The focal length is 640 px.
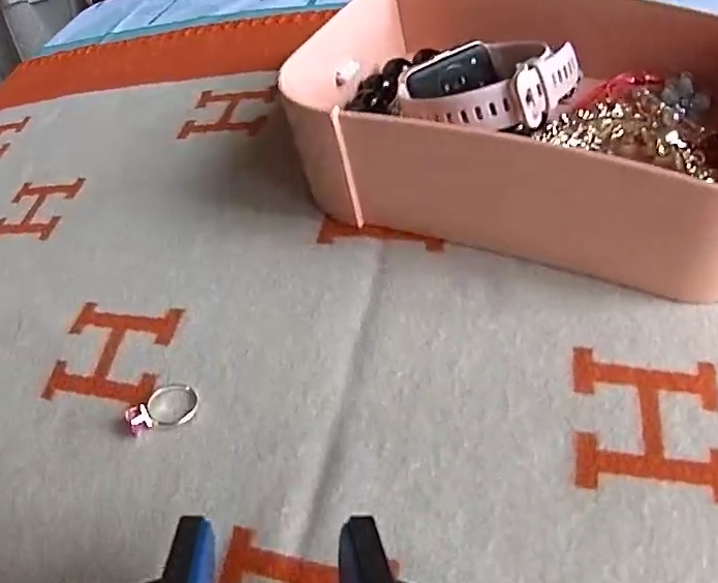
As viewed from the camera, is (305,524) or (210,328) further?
(210,328)

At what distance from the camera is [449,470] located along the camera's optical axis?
0.512 feet

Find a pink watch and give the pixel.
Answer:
[479,79]

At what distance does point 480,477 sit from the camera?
0.503 ft

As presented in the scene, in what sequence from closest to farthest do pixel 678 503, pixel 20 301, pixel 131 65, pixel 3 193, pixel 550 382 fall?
1. pixel 678 503
2. pixel 550 382
3. pixel 20 301
4. pixel 3 193
5. pixel 131 65

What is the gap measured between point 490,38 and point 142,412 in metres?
0.223

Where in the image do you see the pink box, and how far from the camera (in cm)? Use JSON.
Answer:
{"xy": [531, 197], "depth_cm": 18.1}

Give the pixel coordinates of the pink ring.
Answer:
(169, 409)

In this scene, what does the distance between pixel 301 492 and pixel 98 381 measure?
8.3 cm

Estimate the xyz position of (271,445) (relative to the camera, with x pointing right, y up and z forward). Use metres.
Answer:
(-0.024, -0.042, 0.169)

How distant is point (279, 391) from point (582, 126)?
147 mm

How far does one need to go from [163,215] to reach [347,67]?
3.83 inches

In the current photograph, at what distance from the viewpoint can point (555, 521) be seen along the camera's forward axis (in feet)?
0.466

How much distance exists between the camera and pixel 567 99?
254 millimetres

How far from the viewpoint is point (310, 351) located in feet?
0.621

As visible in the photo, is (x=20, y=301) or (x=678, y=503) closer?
(x=678, y=503)

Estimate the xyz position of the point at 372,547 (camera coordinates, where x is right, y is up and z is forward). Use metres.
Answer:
(0.003, -0.044, 0.103)

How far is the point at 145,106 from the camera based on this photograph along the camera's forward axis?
0.321 metres

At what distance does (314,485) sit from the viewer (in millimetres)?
159

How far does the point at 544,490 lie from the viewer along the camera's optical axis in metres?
0.148
